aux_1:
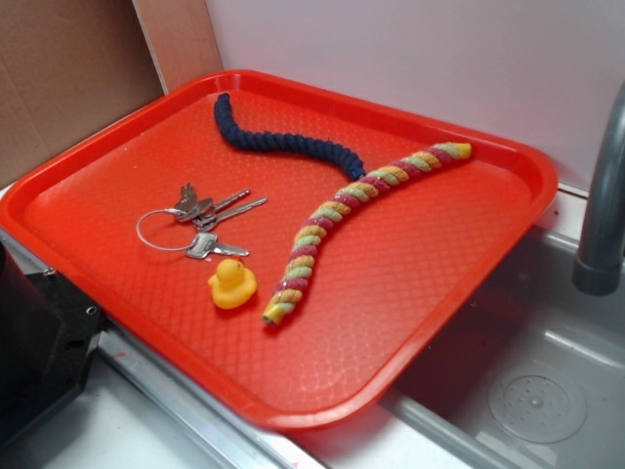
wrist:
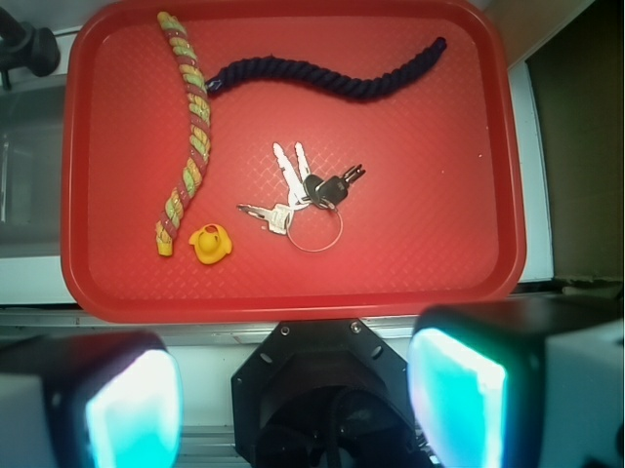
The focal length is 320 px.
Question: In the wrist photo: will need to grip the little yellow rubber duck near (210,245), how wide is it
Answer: Best guess: 3.3 cm.

